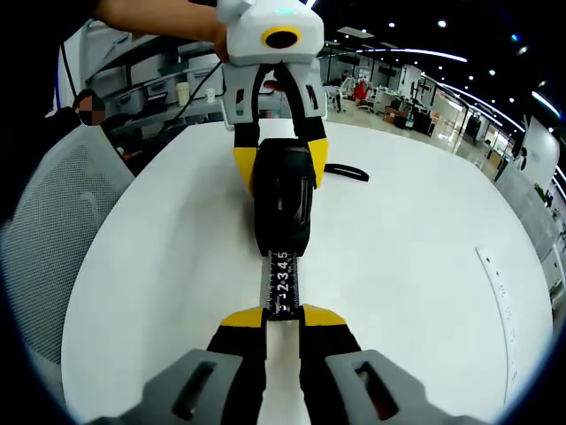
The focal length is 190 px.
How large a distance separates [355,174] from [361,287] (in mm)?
176

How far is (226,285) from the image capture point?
14.5 centimetres

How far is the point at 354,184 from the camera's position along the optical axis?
25.7 cm

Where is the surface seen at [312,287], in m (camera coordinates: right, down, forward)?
(0.022, 0.058, 0.149)

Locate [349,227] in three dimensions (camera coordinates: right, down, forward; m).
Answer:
(0.070, 0.009, 0.199)

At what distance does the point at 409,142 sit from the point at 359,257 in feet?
1.642

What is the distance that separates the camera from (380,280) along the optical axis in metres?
0.154

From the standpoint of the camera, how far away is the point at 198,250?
16.7 centimetres

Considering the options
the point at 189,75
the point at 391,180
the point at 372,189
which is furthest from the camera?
the point at 189,75

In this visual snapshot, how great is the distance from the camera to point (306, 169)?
13.2 cm

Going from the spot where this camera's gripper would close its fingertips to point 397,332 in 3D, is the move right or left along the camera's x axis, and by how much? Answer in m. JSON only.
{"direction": "right", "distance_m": 0.091}

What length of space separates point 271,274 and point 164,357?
0.117 m

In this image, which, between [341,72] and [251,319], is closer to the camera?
[251,319]

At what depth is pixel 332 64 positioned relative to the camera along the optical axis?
4051mm

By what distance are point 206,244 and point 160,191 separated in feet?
0.442

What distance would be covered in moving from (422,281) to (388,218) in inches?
3.59

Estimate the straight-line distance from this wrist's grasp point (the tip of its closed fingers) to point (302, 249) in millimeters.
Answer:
47

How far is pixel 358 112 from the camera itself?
3.944 meters

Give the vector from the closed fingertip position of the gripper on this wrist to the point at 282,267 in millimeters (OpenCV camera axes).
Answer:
(-7, -23, 19)

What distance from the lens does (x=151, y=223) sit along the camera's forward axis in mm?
185

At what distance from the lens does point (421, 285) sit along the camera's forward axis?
14.7 cm

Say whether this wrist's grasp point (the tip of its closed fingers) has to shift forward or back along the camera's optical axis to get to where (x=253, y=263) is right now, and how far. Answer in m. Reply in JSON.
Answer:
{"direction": "forward", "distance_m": 0.037}

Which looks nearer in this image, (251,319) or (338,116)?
(251,319)

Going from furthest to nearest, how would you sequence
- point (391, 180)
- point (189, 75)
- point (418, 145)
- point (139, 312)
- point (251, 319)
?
point (189, 75), point (418, 145), point (391, 180), point (139, 312), point (251, 319)

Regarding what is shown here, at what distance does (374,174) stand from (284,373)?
0.297 metres

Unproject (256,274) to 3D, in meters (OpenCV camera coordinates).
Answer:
(-0.025, 0.048, 0.155)

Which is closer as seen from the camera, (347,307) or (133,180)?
(347,307)
